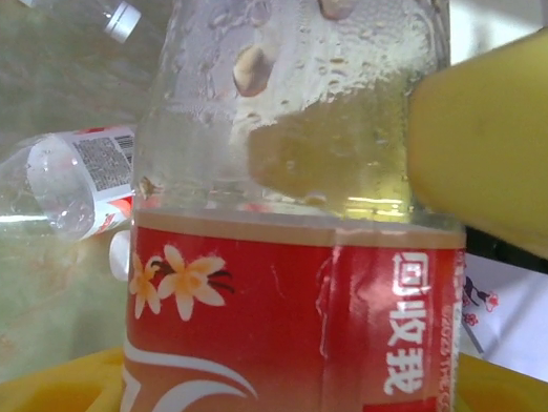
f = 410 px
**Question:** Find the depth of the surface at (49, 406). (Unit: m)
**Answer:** That's 0.069 m.

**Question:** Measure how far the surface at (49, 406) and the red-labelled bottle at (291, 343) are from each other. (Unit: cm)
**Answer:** That's roughly 4.8 cm.

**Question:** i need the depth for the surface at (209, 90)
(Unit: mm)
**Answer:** 61 mm.

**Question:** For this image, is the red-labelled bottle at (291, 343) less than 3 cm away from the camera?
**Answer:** No.

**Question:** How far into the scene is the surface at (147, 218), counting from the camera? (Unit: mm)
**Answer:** Depth: 55 mm.

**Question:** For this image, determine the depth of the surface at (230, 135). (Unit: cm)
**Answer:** Maybe 5.7 cm.

